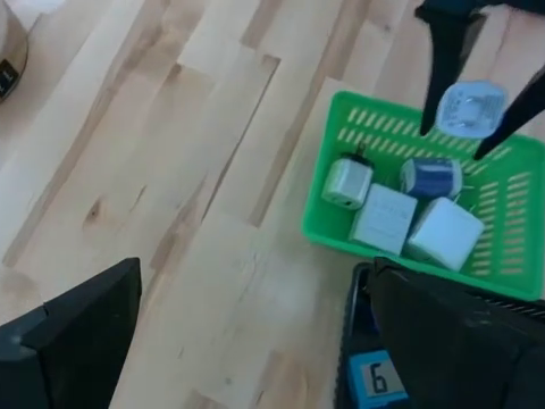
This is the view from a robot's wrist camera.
Give the lateral move that would center the gripper on the small blue charger block. I need it in inches.
Answer:
right by 3.7 in
Along the approach vector, what's the offset from the TCP to the green basket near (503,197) in inches?
Answer:
6.3 in
What lateral correction lines the TCP up with the green basket in inches?
Answer:
right by 7.7 in
What is the vertical displacement of the small blue charger block from the gripper axis in the gripper frame in inches?
Answer:
down by 5.7 in
